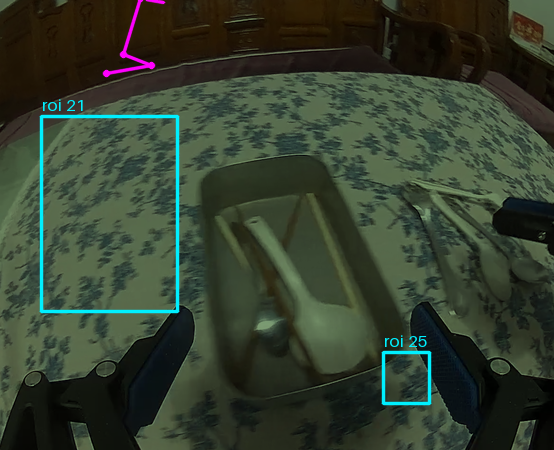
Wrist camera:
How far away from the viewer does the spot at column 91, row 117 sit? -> Estimated at 512 millimetres.
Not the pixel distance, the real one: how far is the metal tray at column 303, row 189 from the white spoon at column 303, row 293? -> Looks like 125 millimetres.
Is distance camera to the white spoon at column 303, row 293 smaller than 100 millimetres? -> No
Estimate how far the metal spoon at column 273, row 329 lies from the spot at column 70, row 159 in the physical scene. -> The distance is about 465 millimetres.
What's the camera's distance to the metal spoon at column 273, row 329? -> Roughly 217 millimetres from the viewpoint.
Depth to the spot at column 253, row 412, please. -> 182 millimetres or so.
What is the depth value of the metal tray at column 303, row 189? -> About 311 millimetres.
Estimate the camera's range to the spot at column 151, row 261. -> 273 millimetres or so.
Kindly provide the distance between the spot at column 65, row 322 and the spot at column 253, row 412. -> 205 millimetres
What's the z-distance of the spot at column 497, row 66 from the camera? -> The depth is 1066 millimetres.
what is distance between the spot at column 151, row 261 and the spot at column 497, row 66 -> The distance is about 1764 millimetres.
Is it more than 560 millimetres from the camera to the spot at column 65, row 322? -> No
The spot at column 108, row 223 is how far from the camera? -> 311 millimetres, roughly.
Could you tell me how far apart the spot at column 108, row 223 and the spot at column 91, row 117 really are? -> ~366 millimetres
